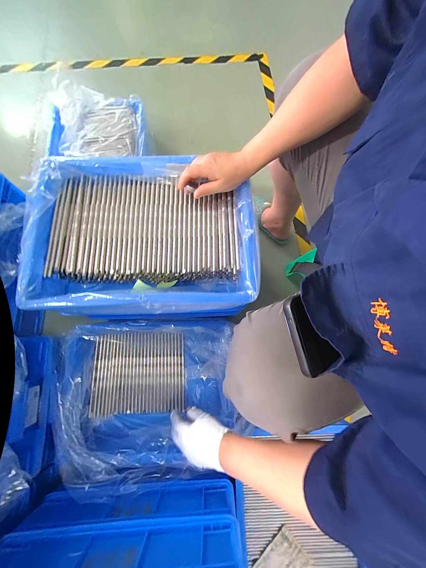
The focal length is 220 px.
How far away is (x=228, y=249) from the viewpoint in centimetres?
42.6

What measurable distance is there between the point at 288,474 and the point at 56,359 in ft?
1.80

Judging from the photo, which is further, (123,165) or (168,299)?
(123,165)

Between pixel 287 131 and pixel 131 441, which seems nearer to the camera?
pixel 287 131

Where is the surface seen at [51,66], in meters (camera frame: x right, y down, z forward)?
(-0.678, -0.911, 0.904)

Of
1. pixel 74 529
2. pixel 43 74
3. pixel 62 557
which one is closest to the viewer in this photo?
pixel 62 557

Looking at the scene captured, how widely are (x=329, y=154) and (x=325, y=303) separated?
31.9 cm

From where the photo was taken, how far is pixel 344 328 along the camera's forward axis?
0.684 ft

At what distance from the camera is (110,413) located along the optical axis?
584mm

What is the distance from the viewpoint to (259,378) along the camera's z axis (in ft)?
0.86

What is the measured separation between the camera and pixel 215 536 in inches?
13.94

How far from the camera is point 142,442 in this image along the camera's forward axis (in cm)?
49.9

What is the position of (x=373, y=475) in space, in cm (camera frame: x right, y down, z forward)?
(12.6, 15.0, 16.9)

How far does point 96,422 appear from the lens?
1.888 feet

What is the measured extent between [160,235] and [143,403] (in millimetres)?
462

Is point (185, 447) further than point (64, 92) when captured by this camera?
No

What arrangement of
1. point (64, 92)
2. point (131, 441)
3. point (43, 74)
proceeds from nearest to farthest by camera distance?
point (131, 441) → point (64, 92) → point (43, 74)

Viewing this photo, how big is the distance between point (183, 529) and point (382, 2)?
72.7 cm

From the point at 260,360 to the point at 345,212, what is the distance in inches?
7.57

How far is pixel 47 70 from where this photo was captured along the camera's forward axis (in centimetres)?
89.5

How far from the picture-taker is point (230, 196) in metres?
0.44

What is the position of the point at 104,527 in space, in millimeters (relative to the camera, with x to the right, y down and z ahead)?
(-190, 426, 377)
